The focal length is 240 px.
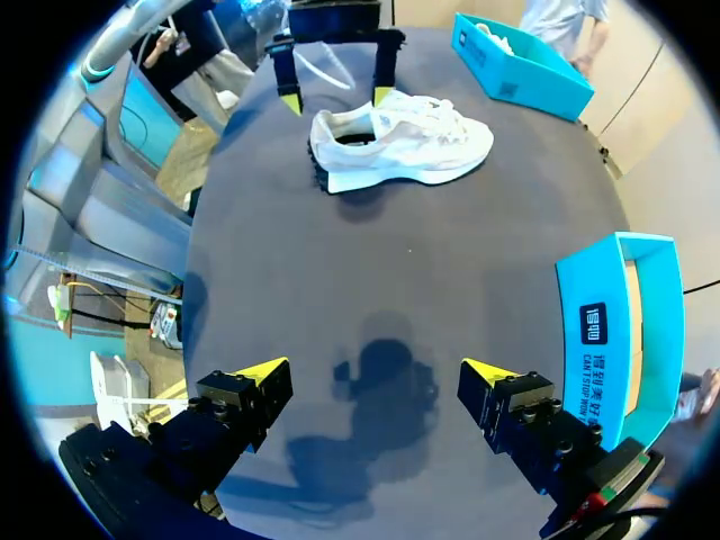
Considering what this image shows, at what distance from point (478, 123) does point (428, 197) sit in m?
0.162

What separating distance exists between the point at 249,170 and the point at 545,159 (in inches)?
23.16

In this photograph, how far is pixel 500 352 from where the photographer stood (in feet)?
0.932

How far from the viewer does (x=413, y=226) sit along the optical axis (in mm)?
328

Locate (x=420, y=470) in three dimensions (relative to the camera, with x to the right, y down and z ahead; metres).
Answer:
(0.064, 0.280, 0.252)

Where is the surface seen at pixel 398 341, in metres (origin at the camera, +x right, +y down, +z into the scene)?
(0.030, 0.083, 0.296)

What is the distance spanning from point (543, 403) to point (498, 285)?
0.871ft

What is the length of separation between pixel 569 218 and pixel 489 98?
0.333 m

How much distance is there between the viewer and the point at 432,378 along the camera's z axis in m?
0.283

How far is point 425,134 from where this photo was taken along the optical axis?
259 millimetres

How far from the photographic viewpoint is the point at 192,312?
0.317m

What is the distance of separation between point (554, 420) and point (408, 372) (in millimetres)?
248

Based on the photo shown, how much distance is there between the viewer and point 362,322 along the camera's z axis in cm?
30.4

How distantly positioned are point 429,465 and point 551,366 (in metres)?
0.236

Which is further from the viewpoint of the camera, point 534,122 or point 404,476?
point 534,122

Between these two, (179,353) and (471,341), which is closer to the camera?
(471,341)

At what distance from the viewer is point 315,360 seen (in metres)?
0.296

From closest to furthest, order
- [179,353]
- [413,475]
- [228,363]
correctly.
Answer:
[413,475] → [228,363] → [179,353]

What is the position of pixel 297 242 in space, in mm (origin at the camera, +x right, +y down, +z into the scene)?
(-115, -51, 332)

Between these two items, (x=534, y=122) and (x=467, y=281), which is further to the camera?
(x=534, y=122)

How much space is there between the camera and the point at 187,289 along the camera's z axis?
327 mm

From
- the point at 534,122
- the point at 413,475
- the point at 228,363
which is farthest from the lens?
the point at 534,122

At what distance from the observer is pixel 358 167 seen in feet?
0.963
